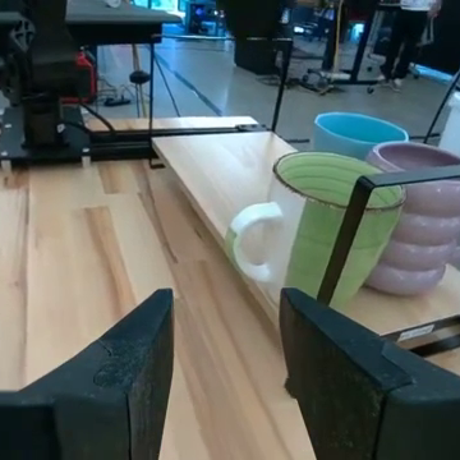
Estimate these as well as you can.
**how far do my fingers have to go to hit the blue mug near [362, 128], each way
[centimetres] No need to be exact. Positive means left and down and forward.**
[-16, -1, 33]

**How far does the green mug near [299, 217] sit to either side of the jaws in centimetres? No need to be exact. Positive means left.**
-6

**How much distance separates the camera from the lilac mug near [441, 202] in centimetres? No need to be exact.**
29

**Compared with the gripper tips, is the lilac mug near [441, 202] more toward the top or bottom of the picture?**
top

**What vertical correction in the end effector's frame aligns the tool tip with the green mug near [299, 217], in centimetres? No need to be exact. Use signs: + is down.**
3

